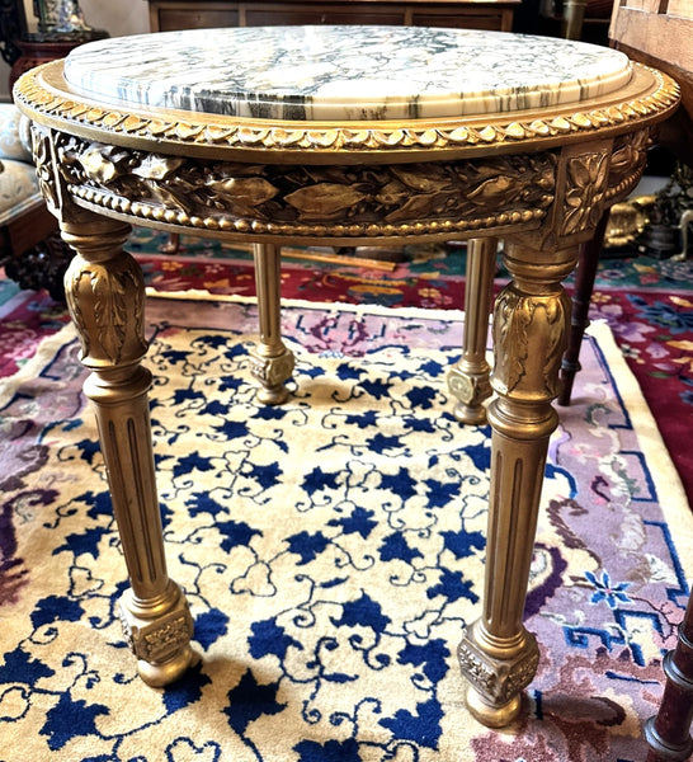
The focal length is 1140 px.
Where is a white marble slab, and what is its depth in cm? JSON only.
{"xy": [343, 73], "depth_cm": 109.3}
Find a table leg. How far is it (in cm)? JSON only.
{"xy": [515, 476], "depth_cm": 120.2}
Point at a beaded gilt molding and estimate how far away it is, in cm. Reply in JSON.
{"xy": [324, 132], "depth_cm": 97.8}
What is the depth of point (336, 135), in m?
0.97
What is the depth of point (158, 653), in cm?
137.5
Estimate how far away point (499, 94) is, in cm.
102.2
